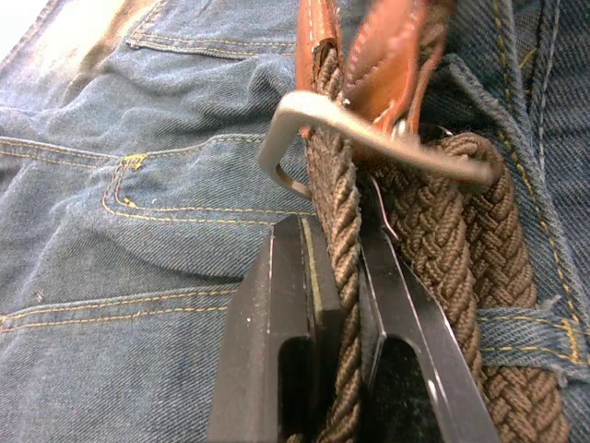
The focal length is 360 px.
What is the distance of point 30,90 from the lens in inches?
11.91

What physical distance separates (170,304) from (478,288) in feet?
0.340

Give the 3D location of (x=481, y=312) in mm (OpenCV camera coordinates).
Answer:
(40, 20, 76)

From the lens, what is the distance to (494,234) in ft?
0.262

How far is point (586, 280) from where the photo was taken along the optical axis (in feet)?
0.284

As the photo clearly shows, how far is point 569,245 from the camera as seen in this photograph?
3.54 inches

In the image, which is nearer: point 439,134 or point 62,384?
point 439,134

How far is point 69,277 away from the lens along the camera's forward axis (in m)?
0.169

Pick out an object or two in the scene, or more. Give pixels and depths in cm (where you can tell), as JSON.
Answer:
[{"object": "braided belt", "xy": [433, 232], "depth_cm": 7.5}, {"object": "silver buckle", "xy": [304, 105]}]

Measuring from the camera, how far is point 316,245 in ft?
0.230

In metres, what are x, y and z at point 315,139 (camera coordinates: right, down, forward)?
(0.005, -0.018, 0.080)

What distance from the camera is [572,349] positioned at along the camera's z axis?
7.7cm

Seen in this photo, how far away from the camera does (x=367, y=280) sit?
0.204 ft

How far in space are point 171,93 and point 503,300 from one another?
0.608 feet

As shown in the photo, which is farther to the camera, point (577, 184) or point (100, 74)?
point (100, 74)

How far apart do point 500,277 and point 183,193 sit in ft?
0.380

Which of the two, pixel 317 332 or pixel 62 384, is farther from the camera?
pixel 62 384

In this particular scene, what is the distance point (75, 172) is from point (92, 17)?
0.628 feet
